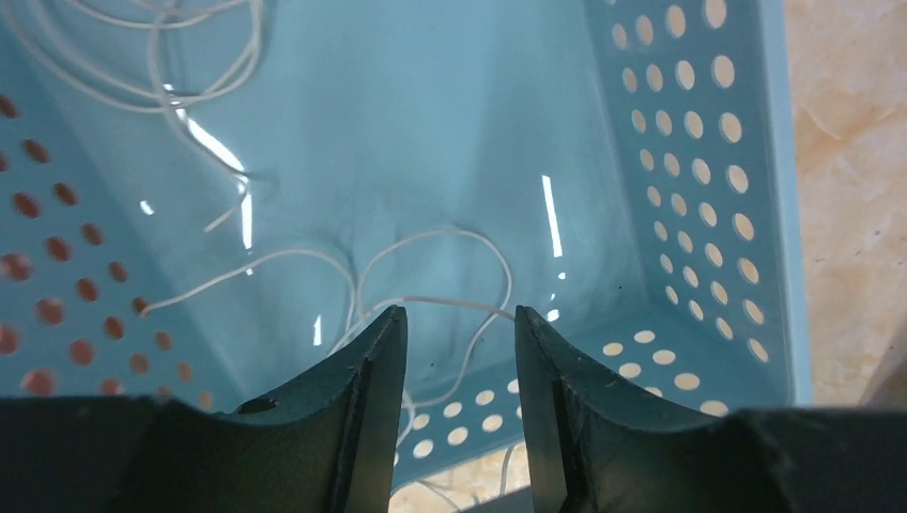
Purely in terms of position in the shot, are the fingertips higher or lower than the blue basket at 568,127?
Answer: Lower.
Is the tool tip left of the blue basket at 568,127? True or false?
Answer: true
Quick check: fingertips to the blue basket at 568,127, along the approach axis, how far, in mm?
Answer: 78 millimeters.
